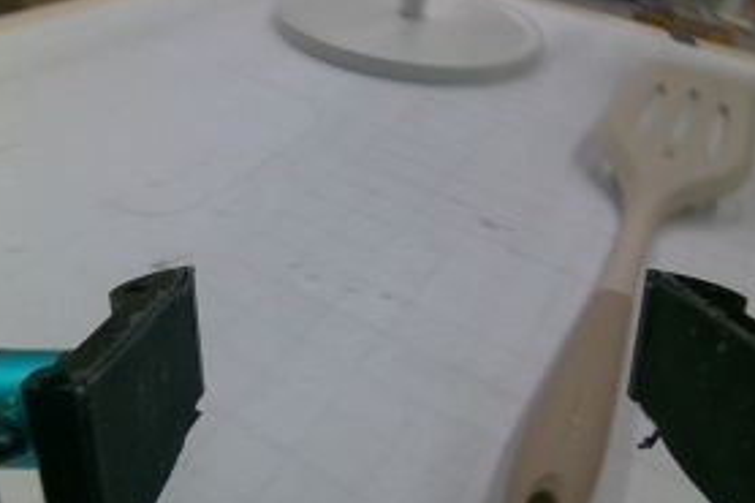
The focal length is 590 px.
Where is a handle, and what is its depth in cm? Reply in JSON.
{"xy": [560, 449], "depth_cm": 16.5}
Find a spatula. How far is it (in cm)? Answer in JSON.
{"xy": [677, 123], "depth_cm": 33.7}
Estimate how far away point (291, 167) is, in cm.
29.3
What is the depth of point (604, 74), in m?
0.440
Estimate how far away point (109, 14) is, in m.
0.423
